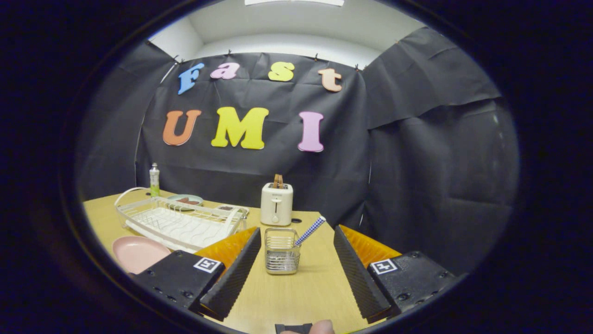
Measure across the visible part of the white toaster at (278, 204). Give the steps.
Physical span ~ 11.7 cm
Edge pixels: (261, 203), (292, 205)
Span in the image = sqrt((292 - 261)**2 + (205 - 203)**2) = 31 px
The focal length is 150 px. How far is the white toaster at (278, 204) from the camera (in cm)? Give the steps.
Depth = focal length * physical span / span in the image = 150 * 11.7 / 31 = 56.6 cm
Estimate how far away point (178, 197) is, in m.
0.58
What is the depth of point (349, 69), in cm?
101.6
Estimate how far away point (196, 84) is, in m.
0.74
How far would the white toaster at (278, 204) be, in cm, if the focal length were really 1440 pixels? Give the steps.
Depth = focal length * physical span / span in the image = 1440 * 11.7 / 31 = 543.5 cm
